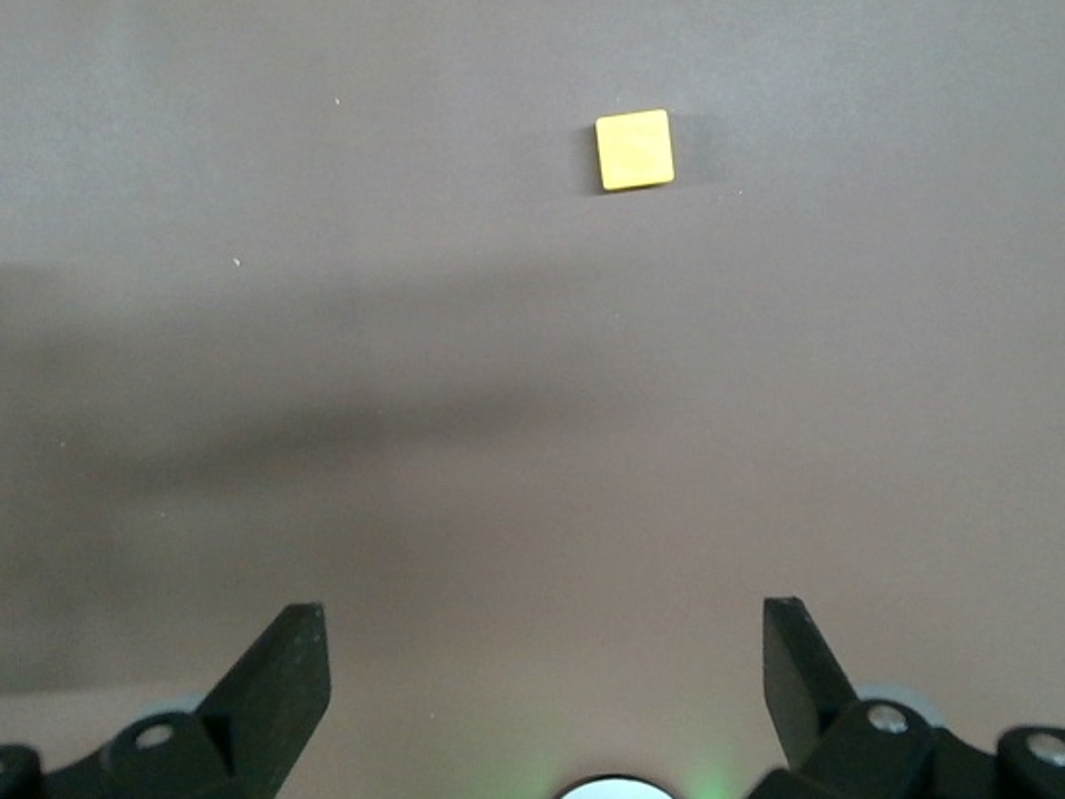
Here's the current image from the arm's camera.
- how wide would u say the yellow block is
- Probably around 0.050 m.
